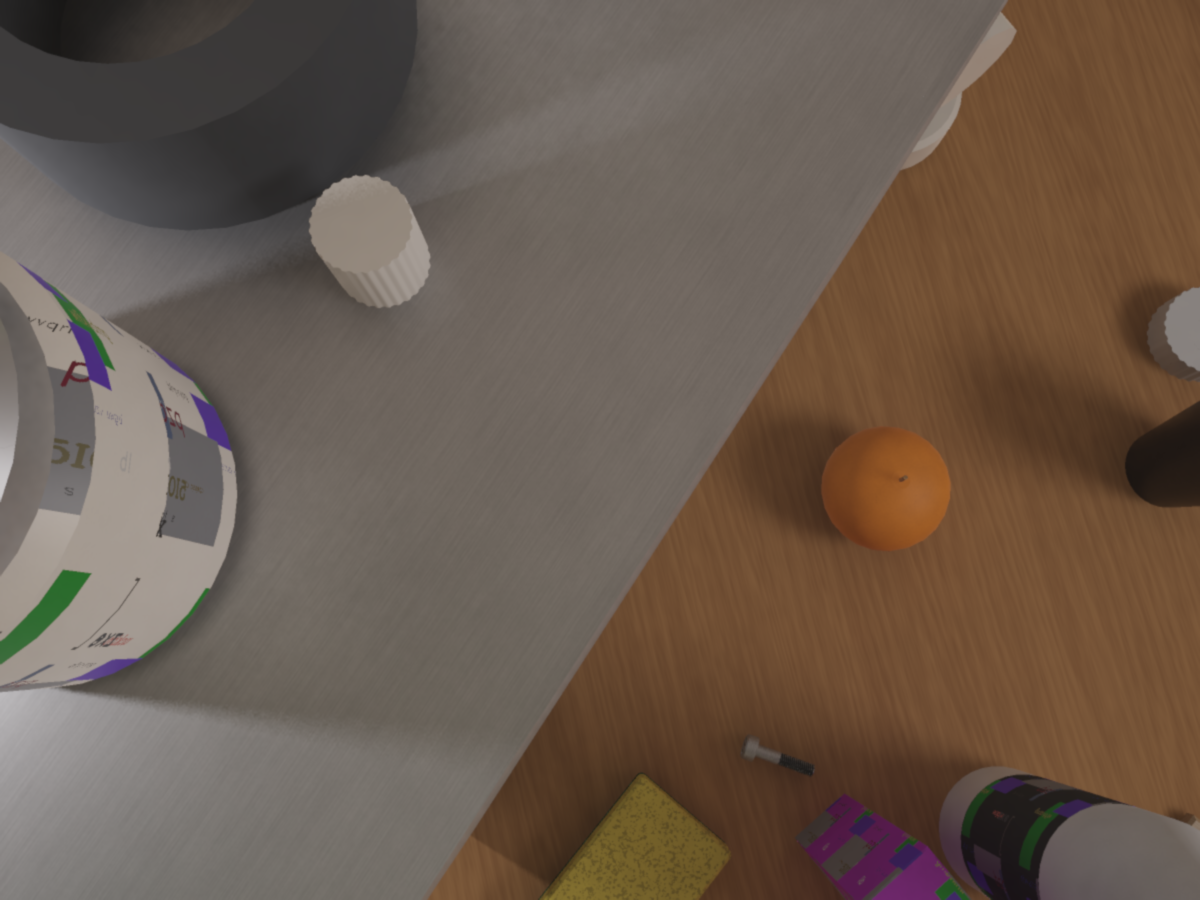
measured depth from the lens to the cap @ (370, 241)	0.242 m.
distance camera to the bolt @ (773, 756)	0.643 m.
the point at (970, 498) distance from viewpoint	0.682 m.
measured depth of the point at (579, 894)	0.613 m.
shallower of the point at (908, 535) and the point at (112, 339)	The point at (112, 339).
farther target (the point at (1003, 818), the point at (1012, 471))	The point at (1012, 471).
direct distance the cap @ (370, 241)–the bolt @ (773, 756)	0.490 m.
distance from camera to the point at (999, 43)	0.611 m.
